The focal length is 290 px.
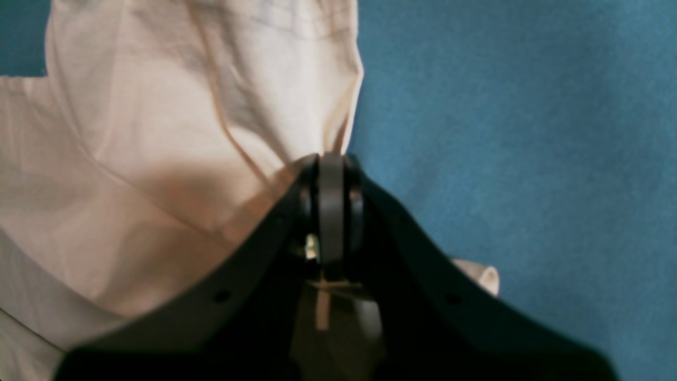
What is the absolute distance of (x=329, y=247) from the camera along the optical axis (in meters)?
0.094

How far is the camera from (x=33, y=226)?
0.153 metres

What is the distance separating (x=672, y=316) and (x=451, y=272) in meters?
0.103

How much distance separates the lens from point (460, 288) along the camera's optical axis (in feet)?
0.195

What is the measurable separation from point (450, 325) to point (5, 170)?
0.223 m

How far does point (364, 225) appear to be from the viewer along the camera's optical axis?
9.3 centimetres

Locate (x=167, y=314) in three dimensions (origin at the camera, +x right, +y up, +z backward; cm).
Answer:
(-3.1, -2.2, -5.3)

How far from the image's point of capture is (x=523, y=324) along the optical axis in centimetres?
5.1

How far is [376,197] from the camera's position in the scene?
0.092 metres

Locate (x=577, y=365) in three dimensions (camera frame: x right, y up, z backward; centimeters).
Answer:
(3.4, -2.5, -4.0)

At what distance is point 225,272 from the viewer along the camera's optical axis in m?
0.064

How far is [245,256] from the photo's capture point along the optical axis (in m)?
0.070

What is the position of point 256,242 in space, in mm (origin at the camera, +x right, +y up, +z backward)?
(-21, -13, -75)

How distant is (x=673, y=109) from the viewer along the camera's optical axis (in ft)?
0.286
